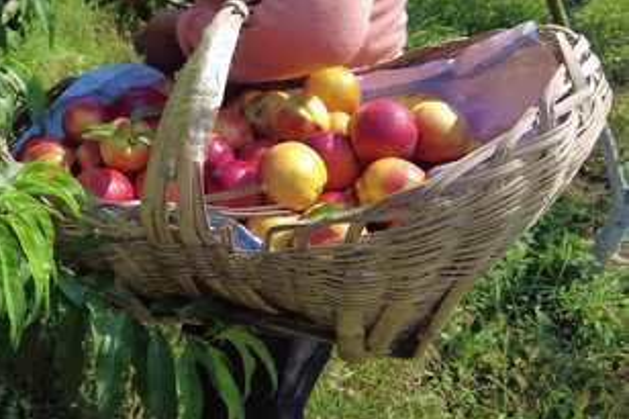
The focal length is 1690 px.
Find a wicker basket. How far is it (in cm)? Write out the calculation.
Position in the image: (364, 264)
Opposite edges: (86, 260), (576, 170)
Size in pixels = √((576 − 86)² + (260 − 170)²) = 498 px
True size ≈ 52.5 cm
Depth = focal length × true size / size in pixels = 1690 × 52.5 / 498 = 178.2 cm
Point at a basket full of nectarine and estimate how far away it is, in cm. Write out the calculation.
Position in the image: (331, 178)
Opposite edges: (62, 227), (597, 137)
Size in pixels = √((597 − 62)² + (227 − 137)²) = 543 px
True size ≈ 59.3 cm
Depth = focal length × true size / size in pixels = 1690 × 59.3 / 543 = 184.6 cm
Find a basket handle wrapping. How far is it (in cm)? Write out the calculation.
Position in the image: (190, 131)
Opposite edges: (162, 242), (225, 3)
Size in pixels = √((225 − 162)² + (242 − 3)²) = 247 px
True size ≈ 25.2 cm
Depth = focal length × true size / size in pixels = 1690 × 25.2 / 247 = 172.4 cm
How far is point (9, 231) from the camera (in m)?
1.661
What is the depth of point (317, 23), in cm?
187.9
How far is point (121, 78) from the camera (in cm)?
223.7
